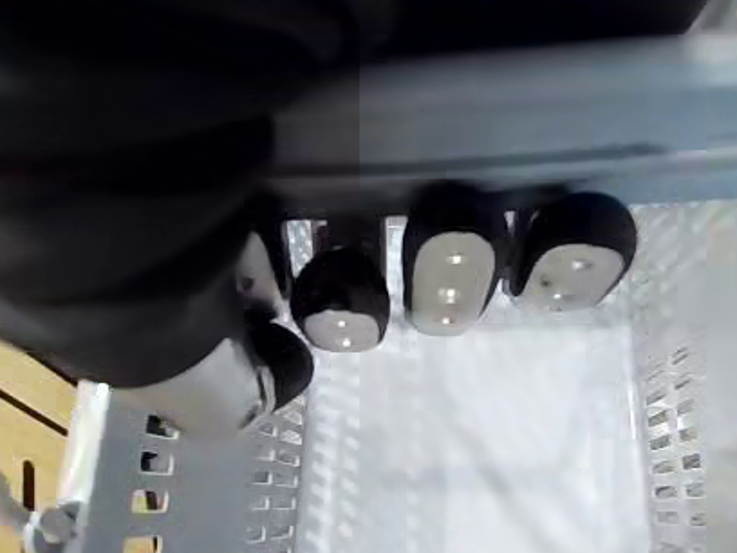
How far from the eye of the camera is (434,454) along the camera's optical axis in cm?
33.0

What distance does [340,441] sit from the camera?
0.337m

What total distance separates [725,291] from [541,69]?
0.198 meters

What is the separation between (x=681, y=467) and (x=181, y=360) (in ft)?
0.916

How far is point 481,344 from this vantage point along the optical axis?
1.144ft

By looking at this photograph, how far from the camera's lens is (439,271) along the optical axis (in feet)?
0.276

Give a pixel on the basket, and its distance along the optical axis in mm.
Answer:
(719, 487), 231 mm

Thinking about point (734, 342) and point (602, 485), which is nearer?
point (734, 342)

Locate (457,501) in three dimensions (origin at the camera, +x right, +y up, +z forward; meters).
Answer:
(0.054, -0.136, 0.319)

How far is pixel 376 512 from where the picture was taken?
12.65 inches

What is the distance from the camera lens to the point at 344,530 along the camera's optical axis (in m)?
0.319

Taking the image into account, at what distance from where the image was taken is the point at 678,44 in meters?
0.069

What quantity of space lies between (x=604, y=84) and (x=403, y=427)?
29.3cm

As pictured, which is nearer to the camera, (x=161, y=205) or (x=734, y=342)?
(x=161, y=205)

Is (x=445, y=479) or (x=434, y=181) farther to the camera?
(x=445, y=479)

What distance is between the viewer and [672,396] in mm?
279

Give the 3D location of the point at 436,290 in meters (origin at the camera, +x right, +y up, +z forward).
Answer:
(0.011, -0.002, 0.088)

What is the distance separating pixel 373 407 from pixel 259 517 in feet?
0.335
